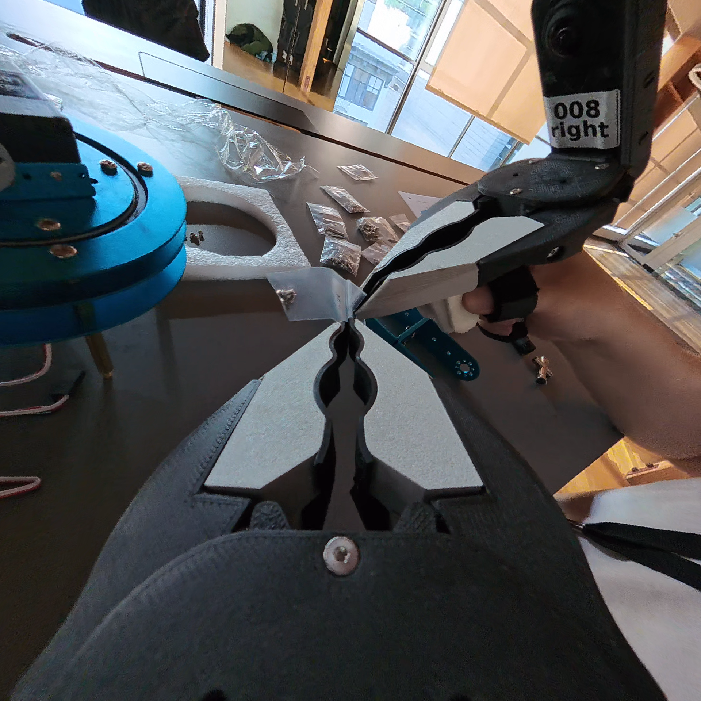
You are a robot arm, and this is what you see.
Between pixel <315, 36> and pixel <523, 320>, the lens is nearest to pixel <523, 320>.
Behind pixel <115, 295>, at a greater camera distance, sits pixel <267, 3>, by 285.8 cm.
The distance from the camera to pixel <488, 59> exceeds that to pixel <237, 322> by 314.2 cm.
